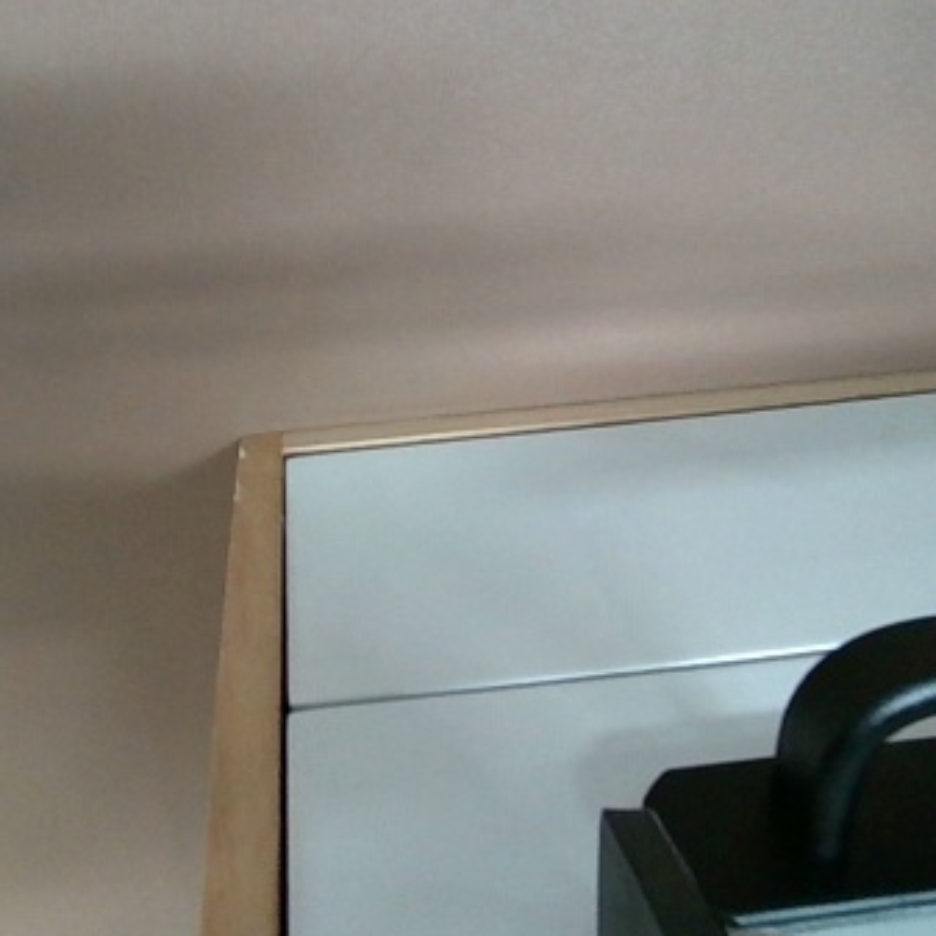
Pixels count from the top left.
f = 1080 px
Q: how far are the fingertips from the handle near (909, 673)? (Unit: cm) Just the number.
9.3
